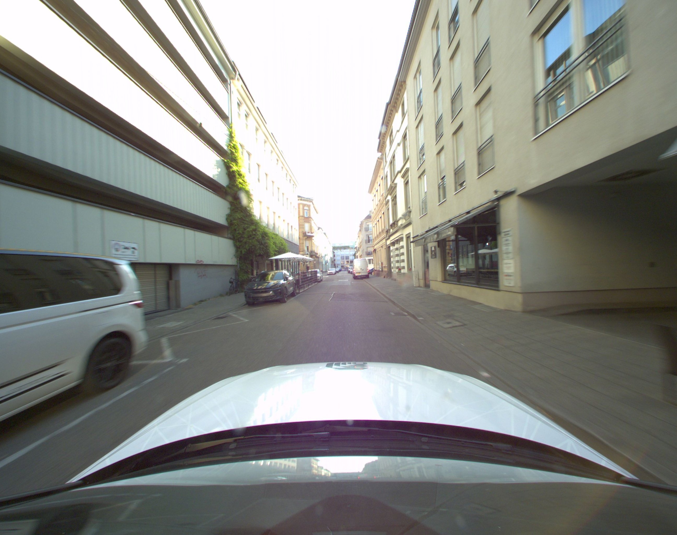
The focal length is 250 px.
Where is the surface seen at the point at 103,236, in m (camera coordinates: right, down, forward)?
(-7.12, -0.88, 7.52)

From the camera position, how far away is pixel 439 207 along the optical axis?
11.9 m

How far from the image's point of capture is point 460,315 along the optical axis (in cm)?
732

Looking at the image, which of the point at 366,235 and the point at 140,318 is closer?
the point at 140,318

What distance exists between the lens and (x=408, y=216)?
1747cm

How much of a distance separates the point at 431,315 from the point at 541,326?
287cm

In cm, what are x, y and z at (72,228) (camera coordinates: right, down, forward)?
(-712, -96, 666)

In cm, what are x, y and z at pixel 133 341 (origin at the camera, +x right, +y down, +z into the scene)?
(-327, 116, 395)

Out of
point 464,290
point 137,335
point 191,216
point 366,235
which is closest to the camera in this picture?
point 137,335

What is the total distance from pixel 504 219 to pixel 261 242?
14170 mm

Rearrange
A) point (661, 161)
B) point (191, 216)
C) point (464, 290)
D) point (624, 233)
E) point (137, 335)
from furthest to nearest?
point (191, 216), point (464, 290), point (624, 233), point (137, 335), point (661, 161)

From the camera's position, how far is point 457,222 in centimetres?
868

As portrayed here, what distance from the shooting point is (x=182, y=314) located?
9.89 meters

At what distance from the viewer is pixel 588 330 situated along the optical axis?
4.79m

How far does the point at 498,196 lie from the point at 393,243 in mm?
16674

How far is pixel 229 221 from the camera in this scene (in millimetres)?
15840

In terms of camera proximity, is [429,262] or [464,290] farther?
[429,262]

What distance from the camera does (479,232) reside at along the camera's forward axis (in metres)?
10.5

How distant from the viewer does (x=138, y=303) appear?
13.8 feet

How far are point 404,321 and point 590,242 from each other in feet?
16.9

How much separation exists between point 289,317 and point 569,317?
747 cm

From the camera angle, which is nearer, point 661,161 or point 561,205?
point 661,161

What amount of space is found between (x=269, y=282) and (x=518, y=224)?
980 cm
